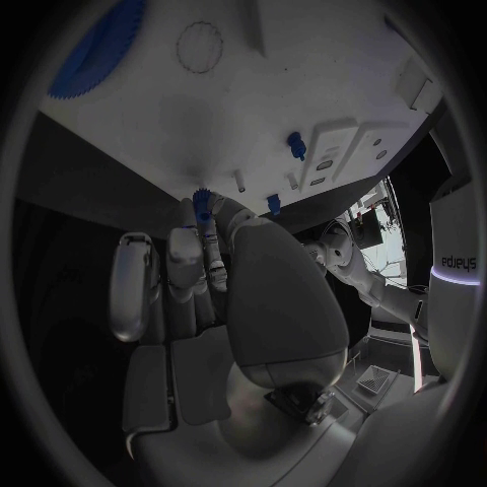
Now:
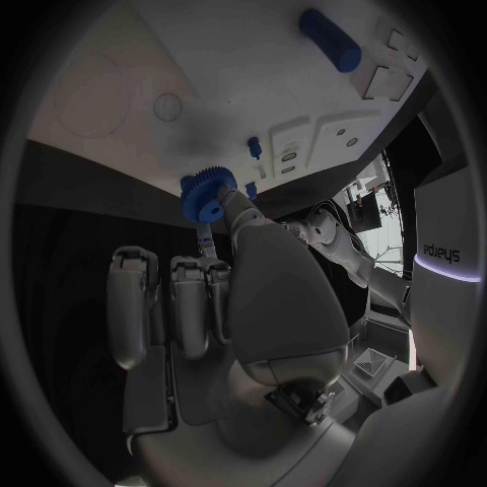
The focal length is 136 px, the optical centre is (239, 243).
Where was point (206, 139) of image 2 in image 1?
[241, 120]
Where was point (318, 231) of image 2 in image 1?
[337, 254]
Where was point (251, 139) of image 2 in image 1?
[292, 135]
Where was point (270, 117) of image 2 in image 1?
[321, 109]
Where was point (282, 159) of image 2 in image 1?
[317, 168]
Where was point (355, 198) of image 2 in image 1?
[356, 215]
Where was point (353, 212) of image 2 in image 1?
[354, 230]
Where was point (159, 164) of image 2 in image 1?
[167, 151]
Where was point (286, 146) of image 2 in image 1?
[327, 151]
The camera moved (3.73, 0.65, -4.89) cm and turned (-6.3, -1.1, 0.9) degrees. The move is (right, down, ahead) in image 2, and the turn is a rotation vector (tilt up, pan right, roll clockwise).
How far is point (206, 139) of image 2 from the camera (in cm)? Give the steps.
In image 1: (241, 120)
Lens distortion: too large to triangulate
Depth ≈ 12.6 cm
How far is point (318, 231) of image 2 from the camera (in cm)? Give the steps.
In image 1: (337, 254)
Lens distortion: too large to triangulate
Depth ≈ 36.5 cm
